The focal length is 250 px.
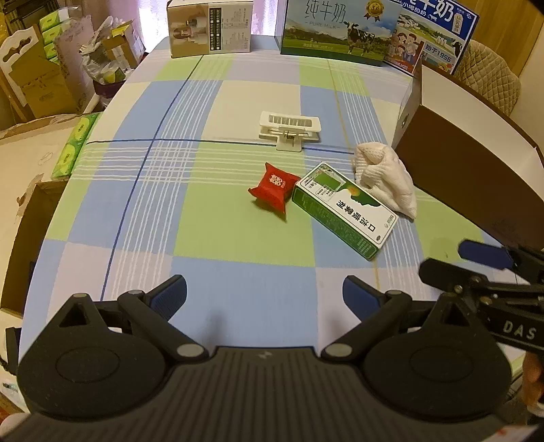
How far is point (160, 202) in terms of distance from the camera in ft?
0.92

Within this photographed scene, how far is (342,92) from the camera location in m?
0.43

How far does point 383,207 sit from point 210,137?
24.5cm

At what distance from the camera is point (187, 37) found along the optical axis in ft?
1.40

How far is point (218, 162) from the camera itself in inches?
12.53

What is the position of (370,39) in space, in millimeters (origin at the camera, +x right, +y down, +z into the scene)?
(252, -422, 462)

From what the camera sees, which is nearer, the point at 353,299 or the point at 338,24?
the point at 353,299

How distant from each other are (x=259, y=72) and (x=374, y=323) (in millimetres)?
493

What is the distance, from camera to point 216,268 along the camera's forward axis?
0.24m

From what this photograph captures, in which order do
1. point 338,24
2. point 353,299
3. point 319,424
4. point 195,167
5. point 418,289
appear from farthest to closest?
point 338,24 > point 195,167 > point 418,289 > point 353,299 > point 319,424

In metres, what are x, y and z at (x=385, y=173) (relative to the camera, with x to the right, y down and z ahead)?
(0.137, -0.048, 0.264)

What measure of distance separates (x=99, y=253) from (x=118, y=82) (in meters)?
0.92

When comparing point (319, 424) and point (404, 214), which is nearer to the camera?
point (319, 424)

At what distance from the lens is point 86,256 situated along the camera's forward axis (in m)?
0.23

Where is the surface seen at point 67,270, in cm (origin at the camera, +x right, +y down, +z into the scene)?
(-22.6, 6.2, 22.0)

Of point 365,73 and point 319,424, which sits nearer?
point 319,424

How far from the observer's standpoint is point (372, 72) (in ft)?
1.65

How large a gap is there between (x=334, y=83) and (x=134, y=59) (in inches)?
33.51

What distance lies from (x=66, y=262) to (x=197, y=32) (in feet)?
1.63

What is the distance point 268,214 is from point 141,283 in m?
0.15

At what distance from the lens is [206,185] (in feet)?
0.97

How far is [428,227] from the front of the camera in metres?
0.29

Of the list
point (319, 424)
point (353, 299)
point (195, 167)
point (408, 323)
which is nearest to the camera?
point (319, 424)
